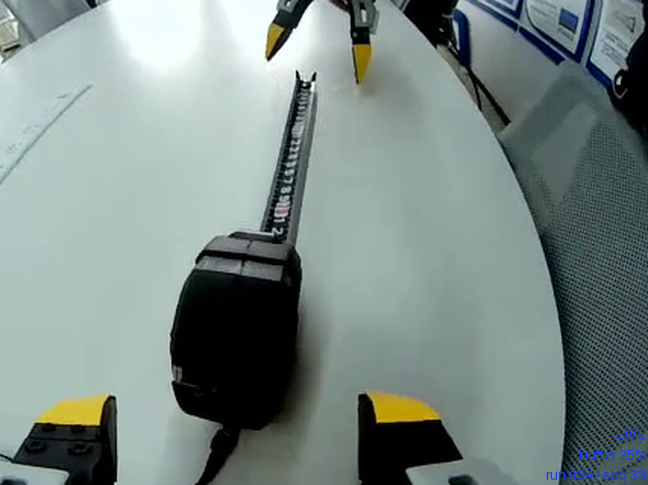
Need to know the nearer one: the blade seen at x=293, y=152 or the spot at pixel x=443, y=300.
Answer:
the spot at pixel x=443, y=300
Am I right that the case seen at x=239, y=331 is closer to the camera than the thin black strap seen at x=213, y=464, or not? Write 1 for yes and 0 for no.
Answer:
1
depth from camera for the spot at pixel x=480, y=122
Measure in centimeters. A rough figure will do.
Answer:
about 37 centimeters
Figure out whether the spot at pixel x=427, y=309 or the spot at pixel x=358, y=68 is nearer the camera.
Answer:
the spot at pixel x=427, y=309
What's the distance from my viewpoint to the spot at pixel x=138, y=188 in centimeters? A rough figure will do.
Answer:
about 24 centimeters
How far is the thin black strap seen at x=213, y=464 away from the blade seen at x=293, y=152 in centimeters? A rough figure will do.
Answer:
about 24 centimeters
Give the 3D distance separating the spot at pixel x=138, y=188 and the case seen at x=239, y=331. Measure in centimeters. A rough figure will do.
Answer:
about 20 centimeters
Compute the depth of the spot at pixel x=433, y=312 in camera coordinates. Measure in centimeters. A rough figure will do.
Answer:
about 21 centimeters
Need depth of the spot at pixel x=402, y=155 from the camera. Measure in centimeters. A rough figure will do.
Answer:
about 30 centimeters
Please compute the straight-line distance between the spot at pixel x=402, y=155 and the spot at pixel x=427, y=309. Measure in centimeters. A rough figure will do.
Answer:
about 16 centimeters
